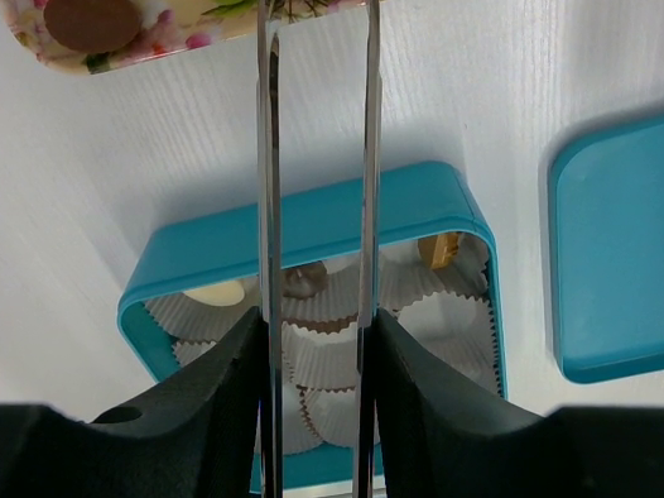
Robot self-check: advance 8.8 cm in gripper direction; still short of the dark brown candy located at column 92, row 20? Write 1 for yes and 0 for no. 1
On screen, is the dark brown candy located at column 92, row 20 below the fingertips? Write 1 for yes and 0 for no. 0
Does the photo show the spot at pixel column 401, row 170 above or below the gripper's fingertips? above
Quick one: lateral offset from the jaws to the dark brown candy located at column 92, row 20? left: 8.8 cm
